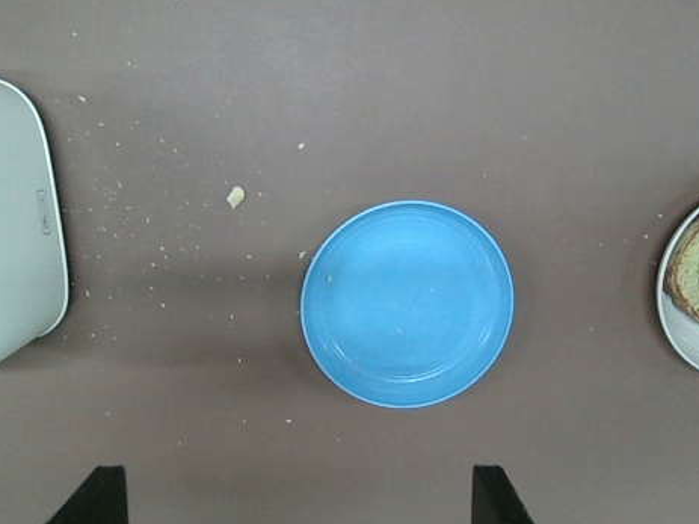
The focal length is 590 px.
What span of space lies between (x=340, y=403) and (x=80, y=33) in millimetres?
414

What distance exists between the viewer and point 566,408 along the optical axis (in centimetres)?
60.1

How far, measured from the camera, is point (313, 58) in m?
0.515

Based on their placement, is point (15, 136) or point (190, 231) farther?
point (190, 231)

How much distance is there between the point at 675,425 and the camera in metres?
0.614

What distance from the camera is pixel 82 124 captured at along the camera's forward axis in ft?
1.677

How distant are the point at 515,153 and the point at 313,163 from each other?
18.8cm

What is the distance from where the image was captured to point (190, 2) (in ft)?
1.635

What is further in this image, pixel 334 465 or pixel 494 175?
pixel 334 465

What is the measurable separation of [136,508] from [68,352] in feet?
0.575

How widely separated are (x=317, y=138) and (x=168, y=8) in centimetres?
16.9

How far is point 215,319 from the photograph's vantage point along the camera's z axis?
55.6cm

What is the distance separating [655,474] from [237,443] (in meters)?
0.441

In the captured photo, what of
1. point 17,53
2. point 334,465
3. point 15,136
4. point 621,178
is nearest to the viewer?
point 15,136

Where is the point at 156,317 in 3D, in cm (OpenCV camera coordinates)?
(-18.3, 5.3, 55.1)

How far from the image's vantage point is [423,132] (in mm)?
535

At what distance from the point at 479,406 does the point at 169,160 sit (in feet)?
1.260

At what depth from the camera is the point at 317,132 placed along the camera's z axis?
52.8 centimetres

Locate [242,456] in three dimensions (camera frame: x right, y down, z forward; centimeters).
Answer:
(-10.8, 19.6, 58.6)

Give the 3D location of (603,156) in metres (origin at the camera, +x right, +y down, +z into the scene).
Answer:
(0.239, -0.100, 0.553)

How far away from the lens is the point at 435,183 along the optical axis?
54.6 centimetres

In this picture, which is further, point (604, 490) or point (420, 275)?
point (604, 490)

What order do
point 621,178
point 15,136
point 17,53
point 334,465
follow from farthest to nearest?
point 334,465 > point 621,178 > point 17,53 > point 15,136
